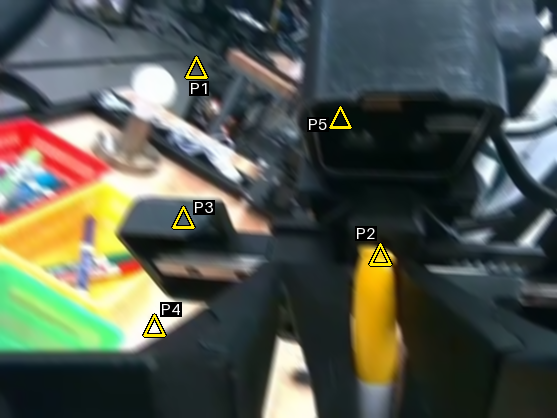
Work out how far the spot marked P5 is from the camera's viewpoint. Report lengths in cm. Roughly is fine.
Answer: 9
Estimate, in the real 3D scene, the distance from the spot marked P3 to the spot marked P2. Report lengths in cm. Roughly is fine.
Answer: 7
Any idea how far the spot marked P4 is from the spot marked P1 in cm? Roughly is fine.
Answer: 407
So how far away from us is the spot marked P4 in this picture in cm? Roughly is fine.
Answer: 39
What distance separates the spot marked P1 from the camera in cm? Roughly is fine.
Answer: 405
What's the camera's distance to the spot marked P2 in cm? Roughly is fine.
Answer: 10
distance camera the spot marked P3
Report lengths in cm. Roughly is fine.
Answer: 13
